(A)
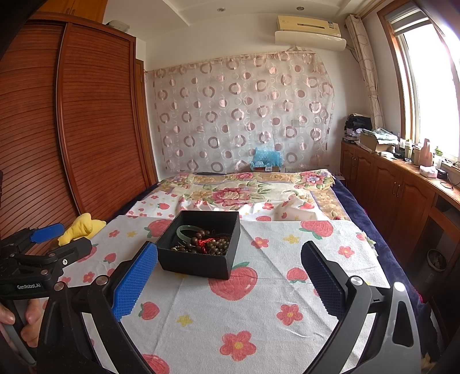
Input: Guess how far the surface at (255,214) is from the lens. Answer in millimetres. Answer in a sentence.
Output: Its depth is about 940 mm.
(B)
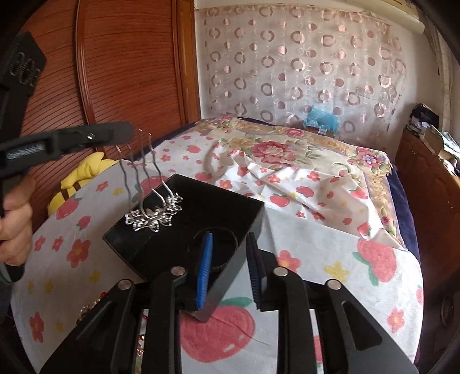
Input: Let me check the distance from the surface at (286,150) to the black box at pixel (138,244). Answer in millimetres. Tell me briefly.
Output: Roughly 971 mm.
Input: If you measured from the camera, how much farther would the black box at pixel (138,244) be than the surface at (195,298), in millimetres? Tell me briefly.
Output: Around 134 mm deeper.
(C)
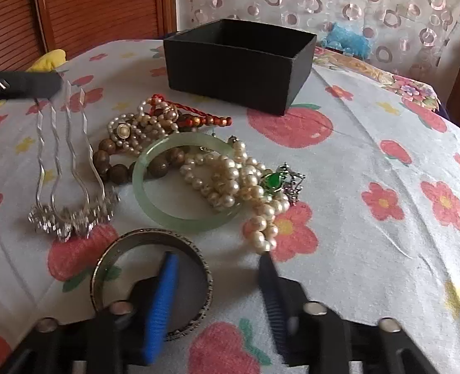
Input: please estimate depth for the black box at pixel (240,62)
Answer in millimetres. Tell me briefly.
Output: Depth: 200 mm.
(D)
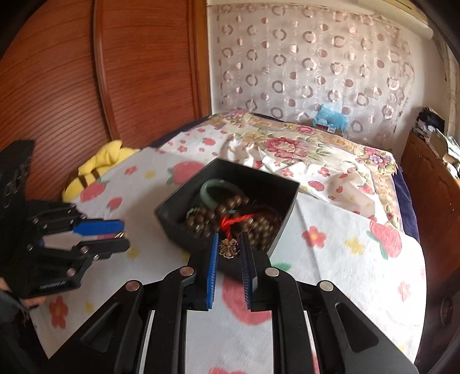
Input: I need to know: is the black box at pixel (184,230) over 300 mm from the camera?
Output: No
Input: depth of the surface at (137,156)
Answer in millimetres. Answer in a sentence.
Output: It's roughly 403 mm from the lens.
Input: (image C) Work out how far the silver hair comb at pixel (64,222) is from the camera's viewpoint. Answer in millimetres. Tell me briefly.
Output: About 133 mm from the camera.
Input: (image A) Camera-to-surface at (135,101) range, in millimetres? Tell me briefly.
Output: 1147 mm or so.
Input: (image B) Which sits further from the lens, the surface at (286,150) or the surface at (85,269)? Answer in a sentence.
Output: The surface at (286,150) is further.
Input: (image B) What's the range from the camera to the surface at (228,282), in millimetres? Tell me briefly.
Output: About 154 mm from the camera.
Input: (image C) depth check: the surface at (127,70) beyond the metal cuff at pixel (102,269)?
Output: Yes
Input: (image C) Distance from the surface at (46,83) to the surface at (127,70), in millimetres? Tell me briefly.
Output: Looks like 212 mm.
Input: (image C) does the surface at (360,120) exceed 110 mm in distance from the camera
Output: Yes
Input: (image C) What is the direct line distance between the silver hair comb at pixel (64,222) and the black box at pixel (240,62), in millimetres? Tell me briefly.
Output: Looks like 182 mm.
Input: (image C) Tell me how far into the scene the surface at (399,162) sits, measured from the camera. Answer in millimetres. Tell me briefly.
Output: Looks like 192 mm.
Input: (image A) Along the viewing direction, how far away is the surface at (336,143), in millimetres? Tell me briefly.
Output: Roughly 1853 mm from the viewpoint.
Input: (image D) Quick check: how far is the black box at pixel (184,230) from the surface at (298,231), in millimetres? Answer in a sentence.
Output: The distance is about 150 mm.
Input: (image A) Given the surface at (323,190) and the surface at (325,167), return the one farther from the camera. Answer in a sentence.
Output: The surface at (325,167) is more distant.
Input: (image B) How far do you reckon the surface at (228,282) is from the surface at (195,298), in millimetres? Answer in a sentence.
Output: It comes to 100 mm.
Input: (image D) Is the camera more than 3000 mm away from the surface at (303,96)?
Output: No
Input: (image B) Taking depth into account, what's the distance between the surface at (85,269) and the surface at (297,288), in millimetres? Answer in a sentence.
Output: My estimate is 263 mm.
